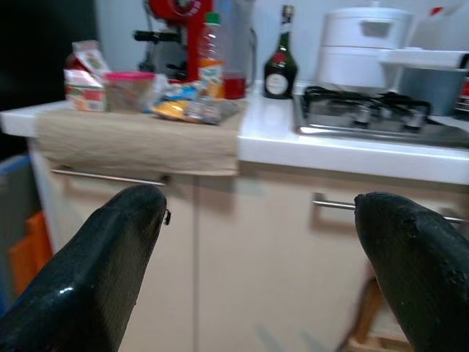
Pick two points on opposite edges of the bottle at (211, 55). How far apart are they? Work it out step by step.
Real size ~ 4.6 cm
Opposite edges: (199, 55), (222, 55)
Size in the image = 222 - 199 = 23 px
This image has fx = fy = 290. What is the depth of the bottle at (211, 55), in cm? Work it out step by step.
Distance from the camera = focal length * real size / size in the image = 290 * 4.6 / 23 = 58.0 cm
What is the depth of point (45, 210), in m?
0.55
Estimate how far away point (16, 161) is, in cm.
49.3
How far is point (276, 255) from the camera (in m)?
0.49
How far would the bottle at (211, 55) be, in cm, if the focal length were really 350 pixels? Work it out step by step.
Distance from the camera = focal length * real size / size in the image = 350 * 4.6 / 23 = 70.0 cm
